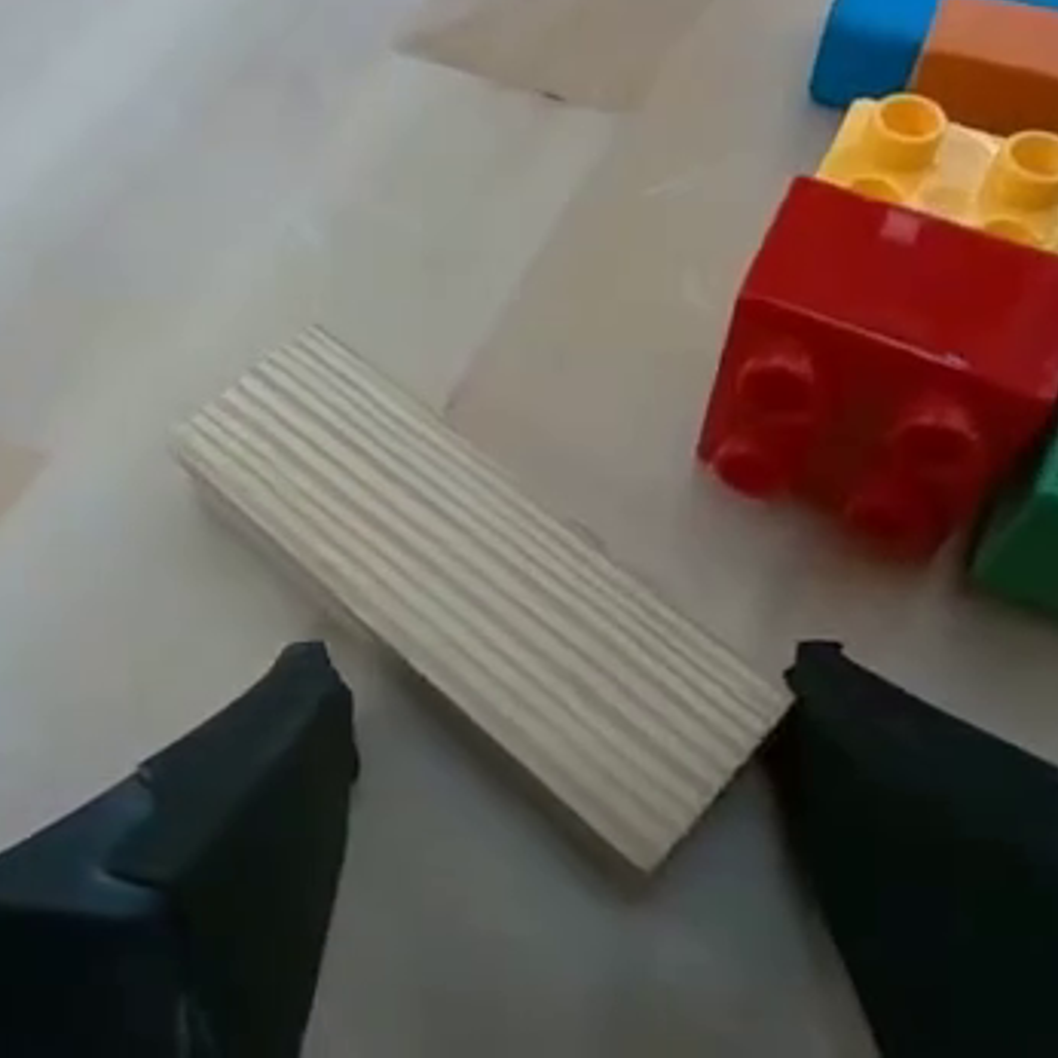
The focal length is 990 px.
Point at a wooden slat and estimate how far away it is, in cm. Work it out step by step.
Pixel: (610, 695)
Opposite edges: (231, 388), (717, 788)
Apparent size = sqrt((717 - 231)^2 + (788 - 388)^2) = 629 px
Real size ≈ 7.0 cm
Distance = focal length * real size / apparent size = 990 * 7.0 / 629 = 11.0 cm
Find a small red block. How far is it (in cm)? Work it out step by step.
Pixel: (903, 325)
Opposite edges: (732, 328), (1044, 425)
Apparent size = sqrt((1044 - 732)^2 + (425 - 328)^2) = 327 px
Real size ≈ 3.1 cm
Distance = focal length * real size / apparent size = 990 * 3.1 / 327 = 9.4 cm
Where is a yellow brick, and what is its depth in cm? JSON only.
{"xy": [1010, 184], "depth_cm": 11.7}
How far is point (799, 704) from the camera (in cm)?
9.7
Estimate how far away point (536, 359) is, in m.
0.135
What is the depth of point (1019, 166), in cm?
12.2
